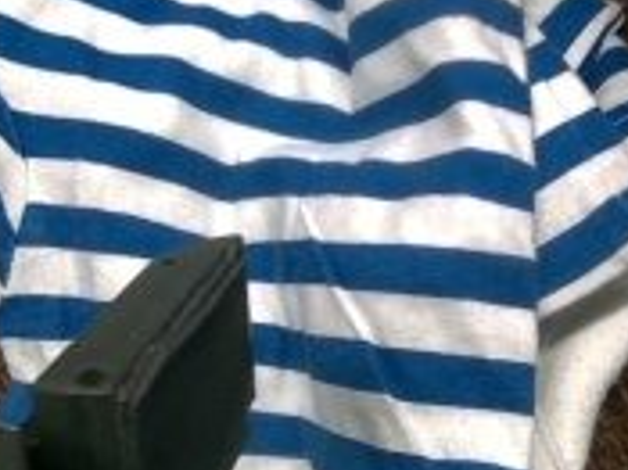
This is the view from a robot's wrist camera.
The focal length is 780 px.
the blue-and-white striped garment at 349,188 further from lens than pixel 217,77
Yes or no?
No.
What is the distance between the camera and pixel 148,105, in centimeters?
18
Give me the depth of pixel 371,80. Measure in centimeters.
17
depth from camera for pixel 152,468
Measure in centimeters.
7
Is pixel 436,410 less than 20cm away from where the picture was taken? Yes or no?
Yes.
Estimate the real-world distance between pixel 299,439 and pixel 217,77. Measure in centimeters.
8
